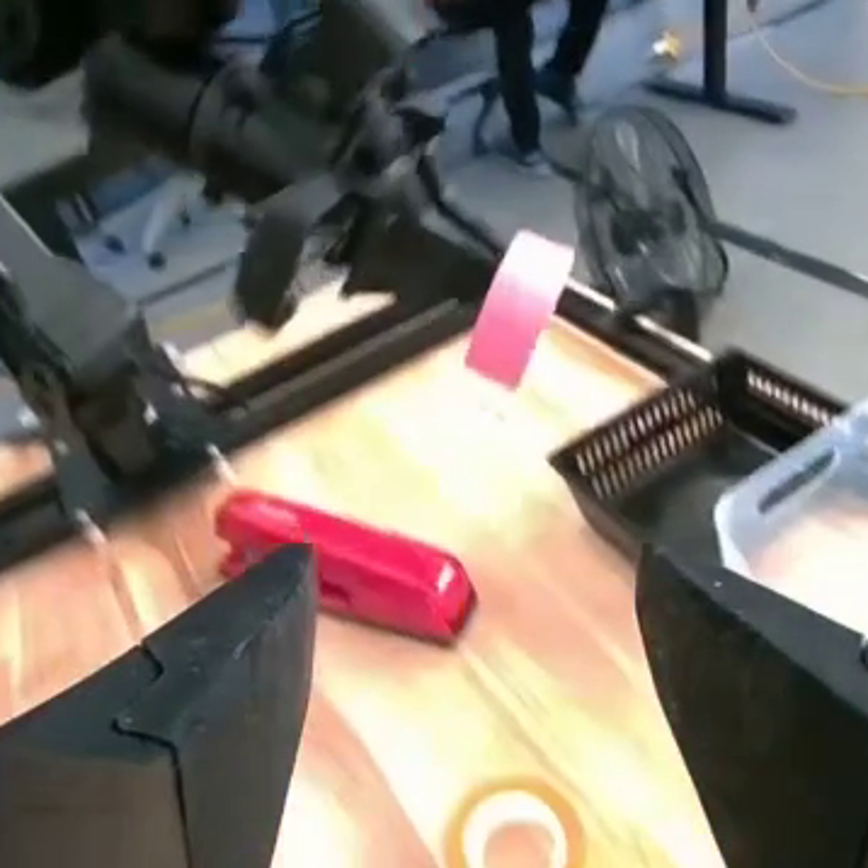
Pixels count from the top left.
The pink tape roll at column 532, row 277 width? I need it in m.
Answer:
Looks like 0.025 m.
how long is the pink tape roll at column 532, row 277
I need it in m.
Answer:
Around 0.059 m long.
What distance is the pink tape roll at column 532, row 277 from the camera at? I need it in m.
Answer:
Somewhere near 0.299 m.
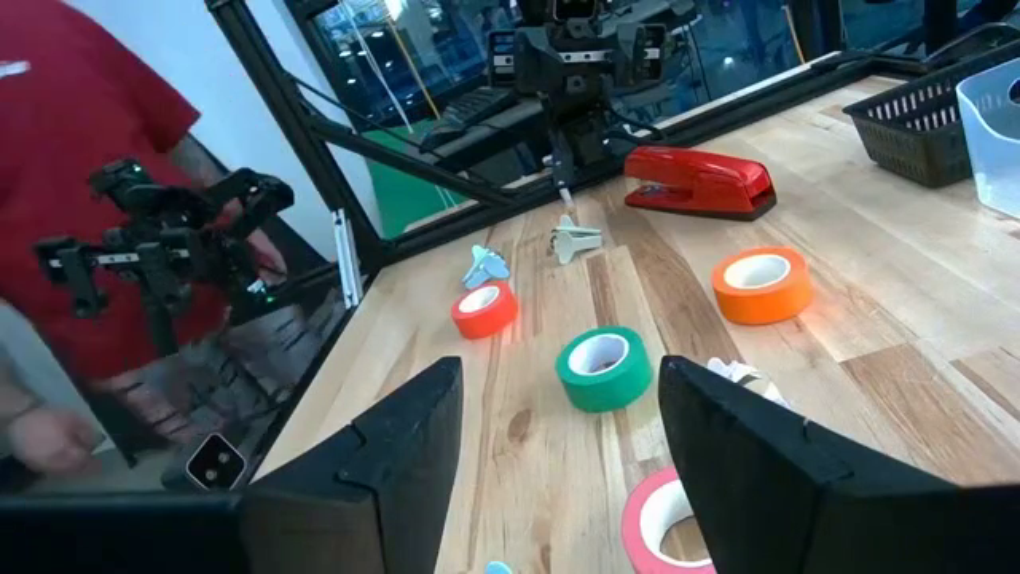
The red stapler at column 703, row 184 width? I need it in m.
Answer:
Looks like 0.060 m.
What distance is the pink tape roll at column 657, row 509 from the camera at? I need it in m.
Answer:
Somewhere near 0.239 m.
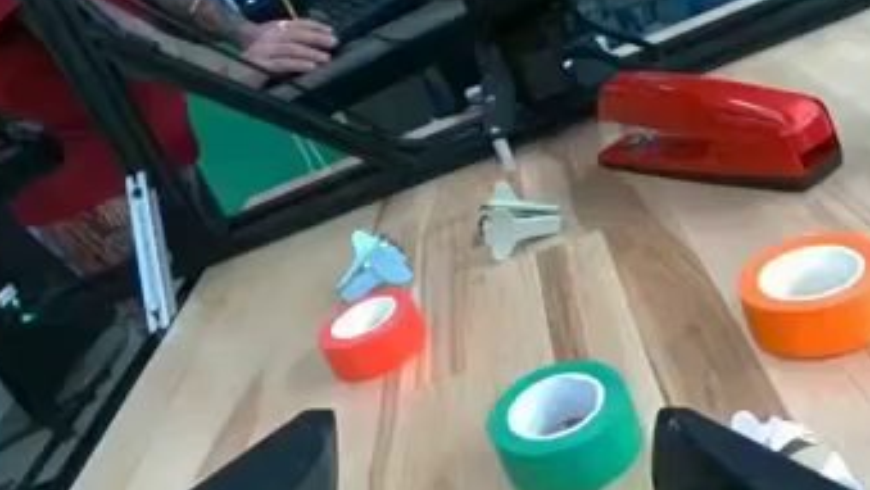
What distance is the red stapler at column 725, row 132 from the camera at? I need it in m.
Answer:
Somewhere near 0.497 m.
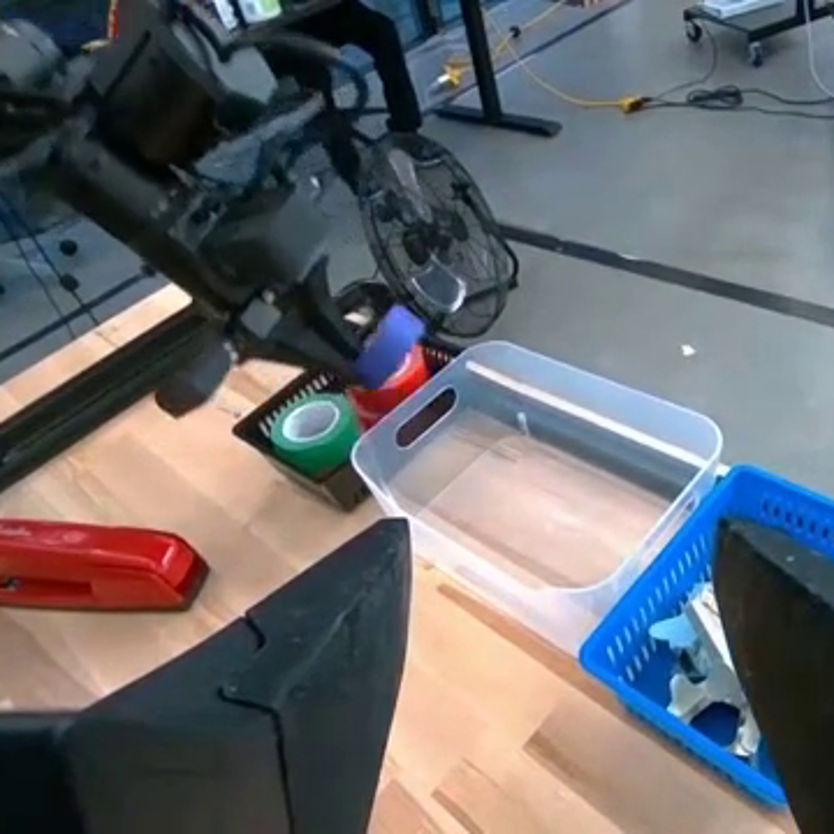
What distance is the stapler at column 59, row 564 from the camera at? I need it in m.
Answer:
Somewhere near 0.499 m.
